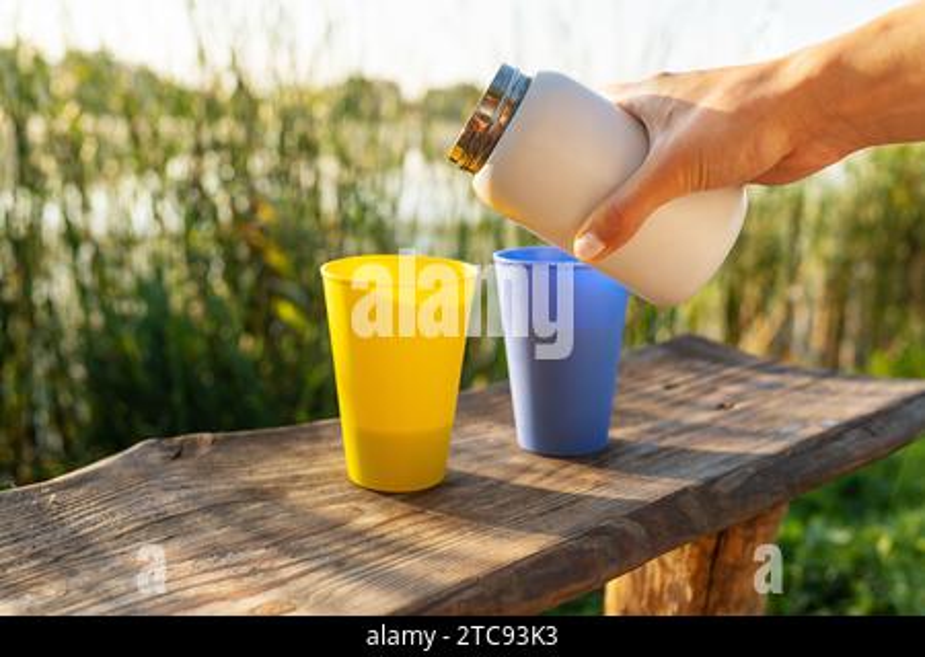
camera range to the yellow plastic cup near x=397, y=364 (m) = 0.877
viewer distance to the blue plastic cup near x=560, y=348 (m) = 0.951
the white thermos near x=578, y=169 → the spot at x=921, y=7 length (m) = 0.205
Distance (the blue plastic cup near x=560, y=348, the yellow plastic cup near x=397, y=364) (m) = 0.115
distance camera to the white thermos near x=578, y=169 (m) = 0.852
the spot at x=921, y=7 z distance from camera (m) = 0.890
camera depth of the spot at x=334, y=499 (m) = 0.891
